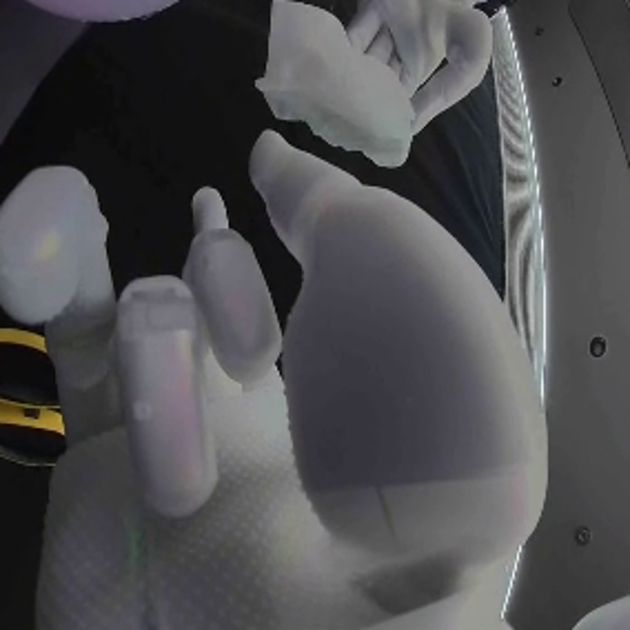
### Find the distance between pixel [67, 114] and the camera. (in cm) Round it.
41 centimeters

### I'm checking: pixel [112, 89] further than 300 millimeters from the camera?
yep

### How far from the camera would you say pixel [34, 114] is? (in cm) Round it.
37 centimeters

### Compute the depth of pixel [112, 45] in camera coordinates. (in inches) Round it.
18 inches

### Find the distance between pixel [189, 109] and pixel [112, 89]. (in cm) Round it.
18 centimeters

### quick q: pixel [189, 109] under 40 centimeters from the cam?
nope

